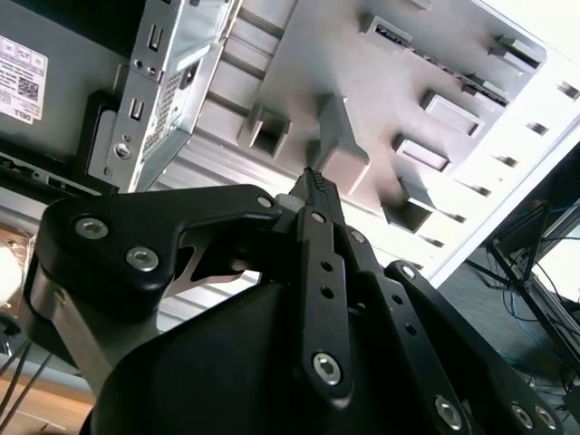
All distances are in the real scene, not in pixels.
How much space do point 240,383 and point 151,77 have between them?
6.32 inches

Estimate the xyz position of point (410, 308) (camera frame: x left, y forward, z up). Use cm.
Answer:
(-3.2, 9.5, -2.5)

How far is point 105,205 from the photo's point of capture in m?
0.08

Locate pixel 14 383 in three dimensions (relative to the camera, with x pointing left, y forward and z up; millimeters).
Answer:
(399, 516, -246)

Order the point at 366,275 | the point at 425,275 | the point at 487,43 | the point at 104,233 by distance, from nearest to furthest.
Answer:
the point at 104,233 < the point at 366,275 < the point at 487,43 < the point at 425,275

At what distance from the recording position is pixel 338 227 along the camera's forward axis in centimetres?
13.1

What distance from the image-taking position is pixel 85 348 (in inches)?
2.78

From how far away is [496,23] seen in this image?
300 mm

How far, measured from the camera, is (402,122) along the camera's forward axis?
34.7 centimetres

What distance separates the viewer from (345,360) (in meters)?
0.07

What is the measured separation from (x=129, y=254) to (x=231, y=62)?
11.70 inches

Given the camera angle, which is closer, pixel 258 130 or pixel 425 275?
pixel 258 130

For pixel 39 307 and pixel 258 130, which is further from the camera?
pixel 258 130

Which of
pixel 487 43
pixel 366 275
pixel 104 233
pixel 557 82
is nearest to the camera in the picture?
pixel 104 233

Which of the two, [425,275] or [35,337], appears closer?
[35,337]

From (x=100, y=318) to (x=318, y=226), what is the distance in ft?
0.22

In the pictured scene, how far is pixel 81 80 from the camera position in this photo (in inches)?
7.51

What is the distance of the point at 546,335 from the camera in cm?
165.0

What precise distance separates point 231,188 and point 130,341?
5.7 cm

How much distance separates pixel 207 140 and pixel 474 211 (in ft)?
1.00

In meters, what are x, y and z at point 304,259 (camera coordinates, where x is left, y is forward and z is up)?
(-0.004, 0.095, -0.012)

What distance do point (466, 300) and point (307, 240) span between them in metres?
1.66

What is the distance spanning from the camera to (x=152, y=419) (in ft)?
0.17
